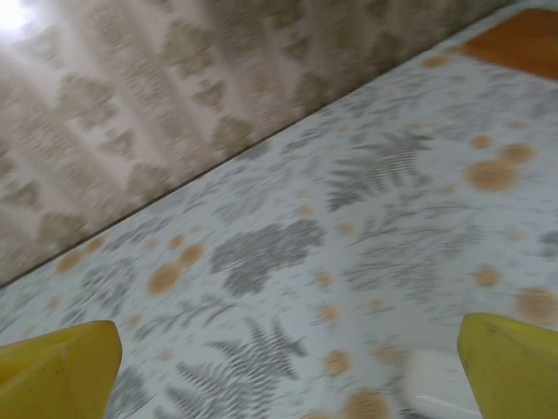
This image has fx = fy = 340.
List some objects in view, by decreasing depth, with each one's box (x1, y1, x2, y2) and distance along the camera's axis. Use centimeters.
1. orange board: [466, 9, 558, 79], 45.2 cm
2. white plastic object: [402, 349, 482, 419], 21.5 cm

